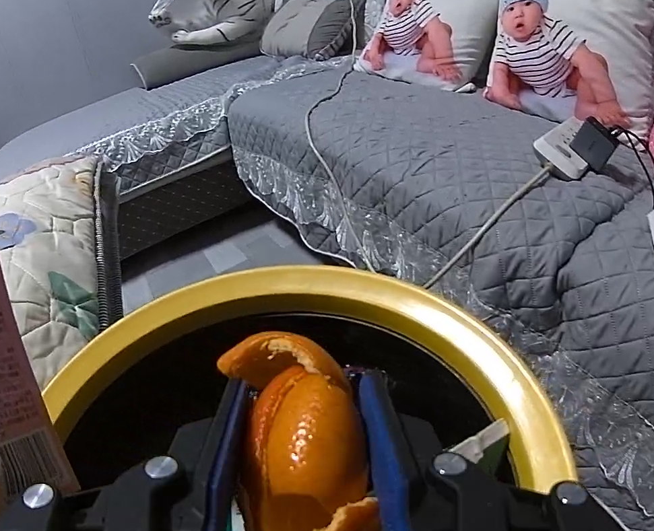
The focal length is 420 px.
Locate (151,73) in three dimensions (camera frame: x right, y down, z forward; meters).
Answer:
(-0.746, -0.847, 1.548)

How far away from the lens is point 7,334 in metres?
0.104

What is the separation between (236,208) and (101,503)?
1.362 meters

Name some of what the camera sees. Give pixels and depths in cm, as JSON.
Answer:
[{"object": "yellow bin", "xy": [525, 387], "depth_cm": 15.9}]

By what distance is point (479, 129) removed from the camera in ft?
2.163

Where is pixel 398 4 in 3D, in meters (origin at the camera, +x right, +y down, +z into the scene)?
(0.204, -0.718, 0.963)

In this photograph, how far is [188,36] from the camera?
155.5 cm

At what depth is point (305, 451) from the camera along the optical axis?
0.089m

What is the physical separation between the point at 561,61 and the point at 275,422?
2.780ft

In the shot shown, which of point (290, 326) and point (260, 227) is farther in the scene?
point (260, 227)

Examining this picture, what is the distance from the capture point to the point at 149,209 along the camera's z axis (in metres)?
1.149

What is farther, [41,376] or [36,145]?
[36,145]

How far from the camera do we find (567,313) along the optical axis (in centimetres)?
40.7

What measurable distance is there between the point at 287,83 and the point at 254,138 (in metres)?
0.230

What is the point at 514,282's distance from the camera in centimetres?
43.4

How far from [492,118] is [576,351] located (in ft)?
1.589

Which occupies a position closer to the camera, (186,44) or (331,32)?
(331,32)

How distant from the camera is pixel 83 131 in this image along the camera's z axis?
1.173 meters
